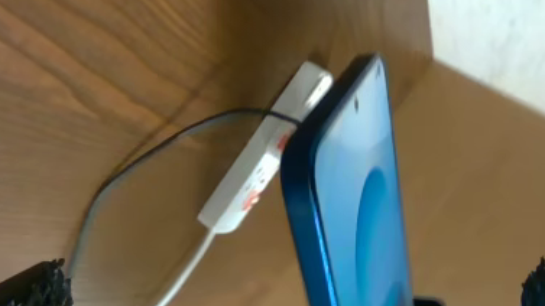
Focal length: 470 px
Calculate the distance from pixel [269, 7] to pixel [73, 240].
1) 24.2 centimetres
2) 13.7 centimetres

1

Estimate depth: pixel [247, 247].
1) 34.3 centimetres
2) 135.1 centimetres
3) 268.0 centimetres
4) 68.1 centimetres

4

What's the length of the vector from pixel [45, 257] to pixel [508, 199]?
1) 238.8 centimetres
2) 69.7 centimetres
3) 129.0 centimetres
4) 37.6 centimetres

2

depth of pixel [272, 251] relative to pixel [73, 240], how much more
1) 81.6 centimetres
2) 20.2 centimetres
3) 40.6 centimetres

3

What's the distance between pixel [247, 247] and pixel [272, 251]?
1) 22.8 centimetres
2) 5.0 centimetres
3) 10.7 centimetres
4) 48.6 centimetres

3

